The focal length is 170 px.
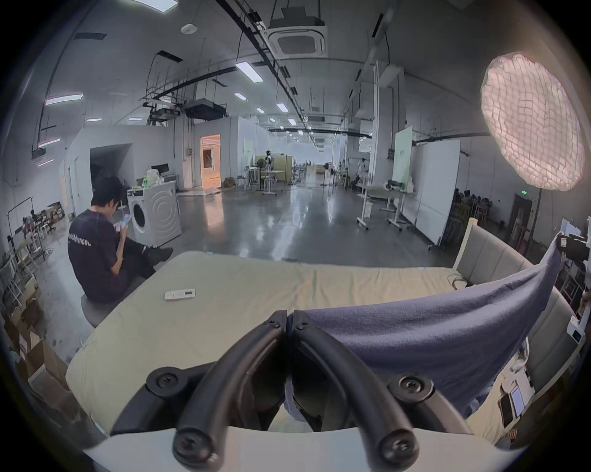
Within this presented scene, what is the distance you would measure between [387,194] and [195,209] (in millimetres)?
4282

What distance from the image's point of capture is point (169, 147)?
548.4cm

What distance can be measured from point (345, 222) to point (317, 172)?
4.053 metres

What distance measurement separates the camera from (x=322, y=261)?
1959 mm

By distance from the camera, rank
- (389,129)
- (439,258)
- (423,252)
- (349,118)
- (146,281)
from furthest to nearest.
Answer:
(349,118) → (389,129) → (423,252) → (439,258) → (146,281)

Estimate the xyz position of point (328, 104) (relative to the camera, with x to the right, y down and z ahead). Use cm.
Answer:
(137.6, -560.1, 591.5)

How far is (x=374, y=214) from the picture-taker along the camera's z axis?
400.3cm

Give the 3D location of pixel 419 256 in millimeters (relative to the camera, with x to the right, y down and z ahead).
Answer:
(1776, 285, 2099)

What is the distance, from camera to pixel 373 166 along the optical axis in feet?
17.596

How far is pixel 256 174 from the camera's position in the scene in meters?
6.406

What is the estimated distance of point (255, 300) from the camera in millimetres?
725

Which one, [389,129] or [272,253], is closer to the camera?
[272,253]

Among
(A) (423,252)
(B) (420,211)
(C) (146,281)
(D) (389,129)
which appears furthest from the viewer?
(D) (389,129)

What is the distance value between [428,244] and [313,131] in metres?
6.002

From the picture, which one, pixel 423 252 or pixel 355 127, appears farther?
pixel 355 127

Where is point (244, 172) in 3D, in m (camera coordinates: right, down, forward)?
(-2.065, -2.627, 6.628)

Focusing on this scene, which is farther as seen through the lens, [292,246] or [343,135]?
[343,135]

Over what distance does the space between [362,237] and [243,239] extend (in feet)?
5.982

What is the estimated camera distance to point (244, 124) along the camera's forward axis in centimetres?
604.2

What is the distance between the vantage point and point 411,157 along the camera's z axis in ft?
9.719

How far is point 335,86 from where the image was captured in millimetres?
5101

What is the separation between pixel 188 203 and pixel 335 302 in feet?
16.632

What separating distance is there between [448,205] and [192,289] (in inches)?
127.99
